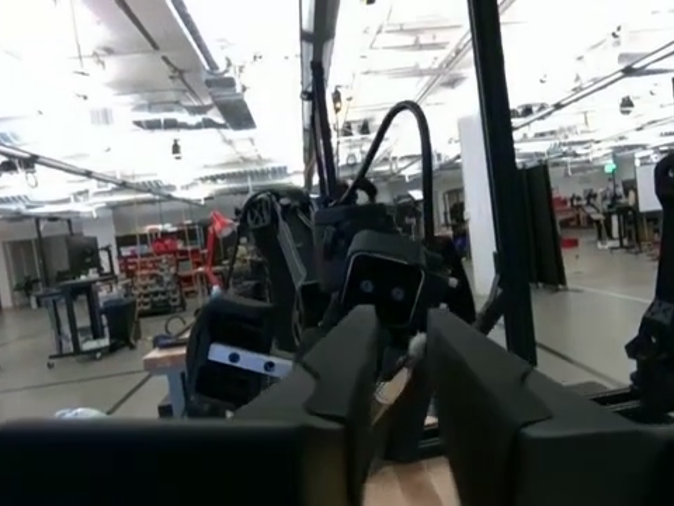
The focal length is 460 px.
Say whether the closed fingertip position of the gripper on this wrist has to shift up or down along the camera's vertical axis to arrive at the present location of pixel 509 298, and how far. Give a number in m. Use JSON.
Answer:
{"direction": "down", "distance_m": 0.049}

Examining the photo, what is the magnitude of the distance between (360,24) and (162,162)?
288.0cm

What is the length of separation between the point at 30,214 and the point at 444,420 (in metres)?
6.659

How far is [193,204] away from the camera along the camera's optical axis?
19.300 ft

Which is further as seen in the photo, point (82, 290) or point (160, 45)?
point (82, 290)

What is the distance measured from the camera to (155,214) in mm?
5841

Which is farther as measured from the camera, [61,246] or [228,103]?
[61,246]

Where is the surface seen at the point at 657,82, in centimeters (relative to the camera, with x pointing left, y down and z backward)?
(-382.8, -203.8, -517.8)

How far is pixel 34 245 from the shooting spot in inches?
224.67

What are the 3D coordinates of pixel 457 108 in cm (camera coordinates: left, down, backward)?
(-138.2, -165.2, -515.4)

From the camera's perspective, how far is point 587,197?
5401mm

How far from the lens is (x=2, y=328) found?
5.635 metres

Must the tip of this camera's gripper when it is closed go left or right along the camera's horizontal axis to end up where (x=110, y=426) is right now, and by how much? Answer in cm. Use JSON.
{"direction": "left", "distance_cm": 3.4}

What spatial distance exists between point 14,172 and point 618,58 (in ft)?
22.909

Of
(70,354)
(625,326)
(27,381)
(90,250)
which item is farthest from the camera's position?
(90,250)

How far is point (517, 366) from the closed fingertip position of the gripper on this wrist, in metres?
0.038

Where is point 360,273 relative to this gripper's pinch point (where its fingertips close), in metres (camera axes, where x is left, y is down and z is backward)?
(0.003, -0.008, -0.150)

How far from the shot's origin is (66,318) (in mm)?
5263

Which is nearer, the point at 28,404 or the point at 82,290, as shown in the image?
the point at 28,404

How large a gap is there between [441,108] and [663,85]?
272.9 cm

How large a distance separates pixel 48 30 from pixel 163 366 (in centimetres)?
351.5

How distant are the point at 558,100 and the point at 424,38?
5.978 feet

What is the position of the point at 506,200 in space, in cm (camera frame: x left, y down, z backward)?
(-25.4, -7.9, -66.9)

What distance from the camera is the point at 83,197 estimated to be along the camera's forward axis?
5683 millimetres

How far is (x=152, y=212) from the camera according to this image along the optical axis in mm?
5833

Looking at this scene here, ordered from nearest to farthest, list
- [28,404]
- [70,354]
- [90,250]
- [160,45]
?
[28,404]
[160,45]
[70,354]
[90,250]

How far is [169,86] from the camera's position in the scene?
477.3 centimetres
